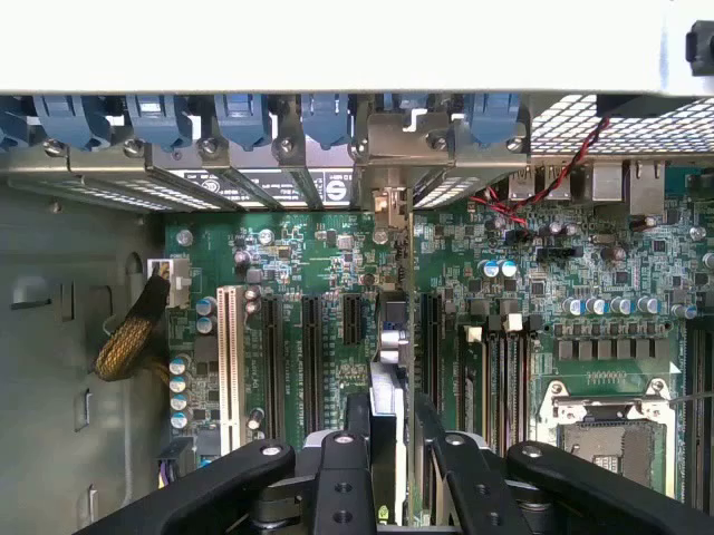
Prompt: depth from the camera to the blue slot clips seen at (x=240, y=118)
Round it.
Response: That's 10 centimetres.

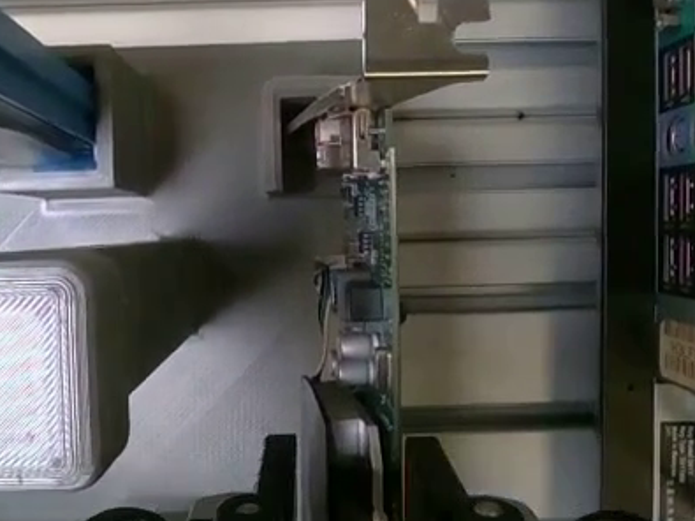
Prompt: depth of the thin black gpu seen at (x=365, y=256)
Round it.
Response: That's 16 centimetres.

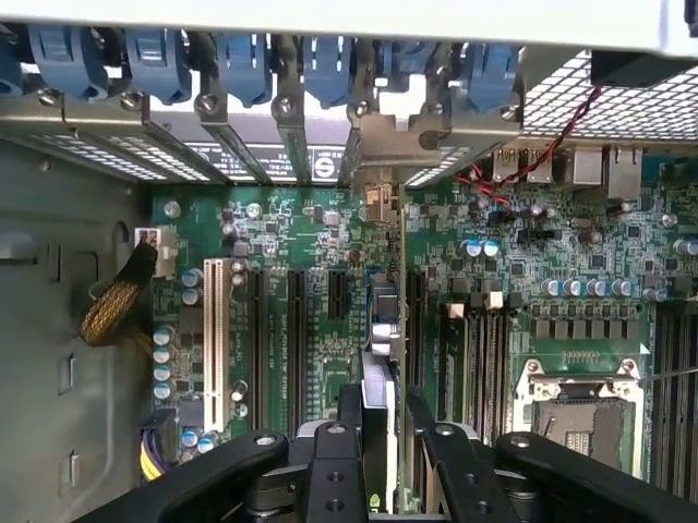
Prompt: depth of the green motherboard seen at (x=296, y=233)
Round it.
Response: That's 22 centimetres.

